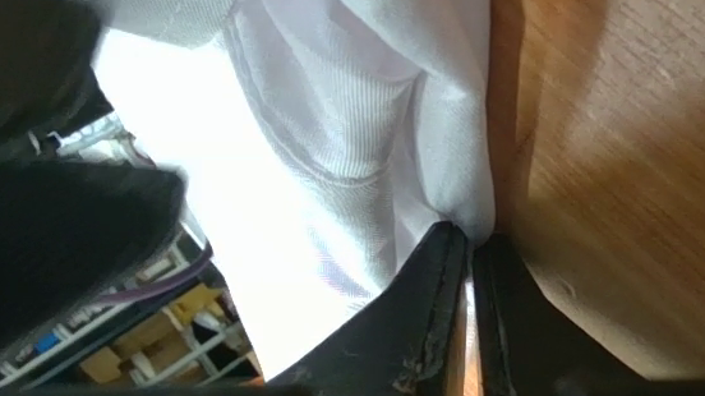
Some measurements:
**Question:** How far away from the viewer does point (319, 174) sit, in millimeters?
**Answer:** That's 128 millimeters.

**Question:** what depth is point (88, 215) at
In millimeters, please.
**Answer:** Somewhere near 124 millimeters.

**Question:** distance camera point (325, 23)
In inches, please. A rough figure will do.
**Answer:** Around 4 inches.

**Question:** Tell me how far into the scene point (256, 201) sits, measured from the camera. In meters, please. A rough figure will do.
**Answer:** It's about 0.17 meters away.

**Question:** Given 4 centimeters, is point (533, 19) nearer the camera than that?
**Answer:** No.

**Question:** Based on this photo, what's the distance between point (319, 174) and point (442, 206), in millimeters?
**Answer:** ~19 millimeters

